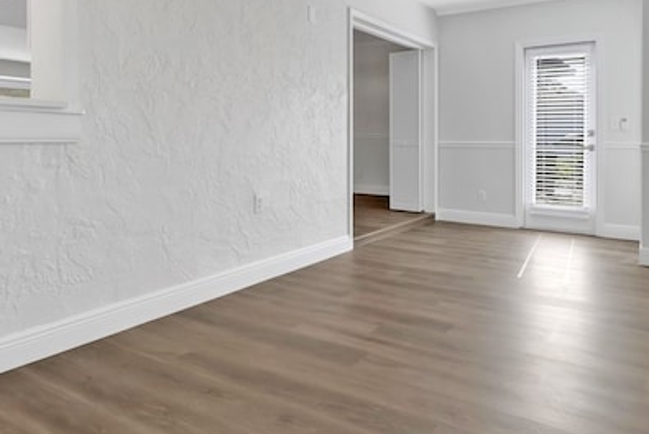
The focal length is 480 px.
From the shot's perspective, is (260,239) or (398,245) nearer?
(260,239)

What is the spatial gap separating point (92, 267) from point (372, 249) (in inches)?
94.3

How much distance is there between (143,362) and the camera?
2.28 meters

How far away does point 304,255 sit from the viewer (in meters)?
3.82

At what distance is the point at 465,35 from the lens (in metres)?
5.37

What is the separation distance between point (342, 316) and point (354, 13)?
275cm

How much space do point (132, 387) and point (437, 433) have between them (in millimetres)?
1208

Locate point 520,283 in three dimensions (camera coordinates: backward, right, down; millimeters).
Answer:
(-3187, 1341, 450)

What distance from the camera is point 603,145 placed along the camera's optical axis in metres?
4.62

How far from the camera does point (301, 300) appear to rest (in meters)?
3.05

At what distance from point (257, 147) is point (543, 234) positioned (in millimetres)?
3275

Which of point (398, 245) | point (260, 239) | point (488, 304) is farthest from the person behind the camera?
point (398, 245)

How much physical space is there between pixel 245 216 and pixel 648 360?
7.94ft

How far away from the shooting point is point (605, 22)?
4457 millimetres

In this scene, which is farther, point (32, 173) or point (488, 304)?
point (488, 304)

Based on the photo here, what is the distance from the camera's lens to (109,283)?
261 cm

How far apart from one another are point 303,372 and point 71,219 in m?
1.32

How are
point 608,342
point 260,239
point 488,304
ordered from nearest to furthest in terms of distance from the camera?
point 608,342 < point 488,304 < point 260,239

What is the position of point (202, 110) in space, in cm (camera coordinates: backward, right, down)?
(-296, -72, -65)

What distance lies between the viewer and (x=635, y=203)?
14.8 ft

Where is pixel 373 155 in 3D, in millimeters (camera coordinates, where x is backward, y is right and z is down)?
(-7798, 836, -1030)

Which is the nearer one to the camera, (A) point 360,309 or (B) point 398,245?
(A) point 360,309

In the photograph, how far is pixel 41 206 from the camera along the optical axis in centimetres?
234
